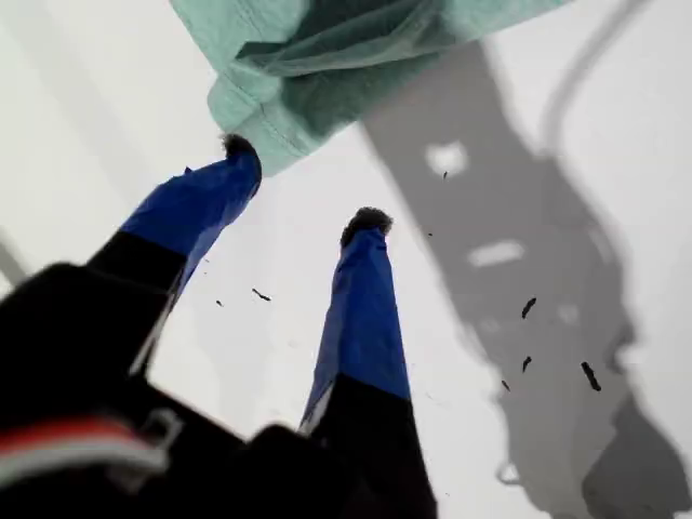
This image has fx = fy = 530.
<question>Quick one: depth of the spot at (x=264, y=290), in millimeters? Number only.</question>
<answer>264</answer>
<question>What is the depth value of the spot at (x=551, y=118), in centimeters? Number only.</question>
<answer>16.8</answer>
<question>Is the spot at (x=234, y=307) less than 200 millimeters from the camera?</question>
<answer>no</answer>
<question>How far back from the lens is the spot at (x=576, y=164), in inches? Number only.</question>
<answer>6.8</answer>
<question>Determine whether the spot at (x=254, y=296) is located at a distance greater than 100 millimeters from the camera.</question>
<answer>yes</answer>
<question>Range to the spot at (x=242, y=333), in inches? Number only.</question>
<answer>11.5</answer>
